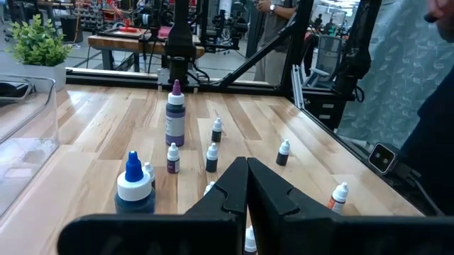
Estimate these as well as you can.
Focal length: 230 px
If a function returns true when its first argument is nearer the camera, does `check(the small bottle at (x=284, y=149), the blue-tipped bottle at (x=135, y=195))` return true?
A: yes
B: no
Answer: B
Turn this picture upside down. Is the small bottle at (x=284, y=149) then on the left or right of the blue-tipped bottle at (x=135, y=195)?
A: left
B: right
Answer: A
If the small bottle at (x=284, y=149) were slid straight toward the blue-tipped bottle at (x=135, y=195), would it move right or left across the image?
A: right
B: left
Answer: B
